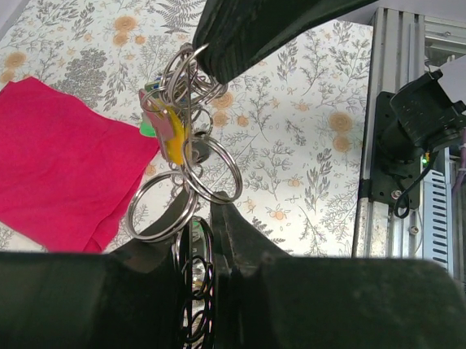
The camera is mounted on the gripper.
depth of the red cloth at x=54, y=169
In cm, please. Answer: ~48.3 cm
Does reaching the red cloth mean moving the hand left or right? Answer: left
